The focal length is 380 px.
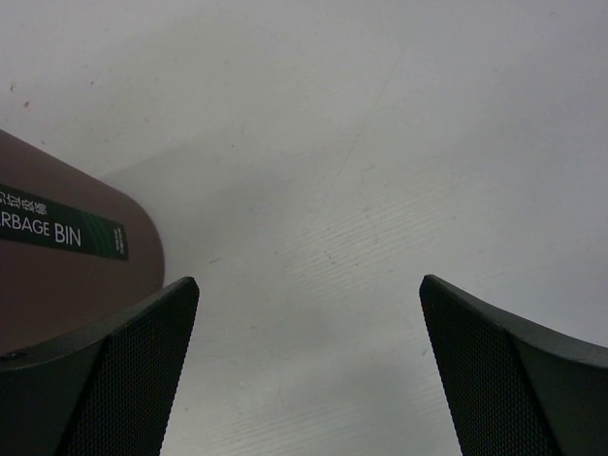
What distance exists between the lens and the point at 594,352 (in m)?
0.070

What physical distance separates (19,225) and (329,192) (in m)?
0.205

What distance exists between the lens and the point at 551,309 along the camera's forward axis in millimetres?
271

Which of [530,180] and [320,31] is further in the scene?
[320,31]

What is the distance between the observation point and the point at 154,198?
1.105 ft

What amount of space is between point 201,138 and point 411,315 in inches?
9.11

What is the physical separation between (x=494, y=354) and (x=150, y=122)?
34.4 centimetres

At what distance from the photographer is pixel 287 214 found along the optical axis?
31.5 cm

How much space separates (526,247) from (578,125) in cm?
10.5

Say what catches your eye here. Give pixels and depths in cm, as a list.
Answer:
- bin (52, 276): 19.5 cm

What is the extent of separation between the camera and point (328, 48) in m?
0.334

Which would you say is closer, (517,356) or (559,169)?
(517,356)

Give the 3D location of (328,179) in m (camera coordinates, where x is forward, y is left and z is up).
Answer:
(0.314, -0.020, 0.039)

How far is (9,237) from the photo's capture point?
0.172 metres

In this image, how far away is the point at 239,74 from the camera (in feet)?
1.127

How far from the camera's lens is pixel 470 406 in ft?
0.330

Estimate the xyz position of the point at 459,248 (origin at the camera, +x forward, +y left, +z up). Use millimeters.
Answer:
(288, -119, -16)
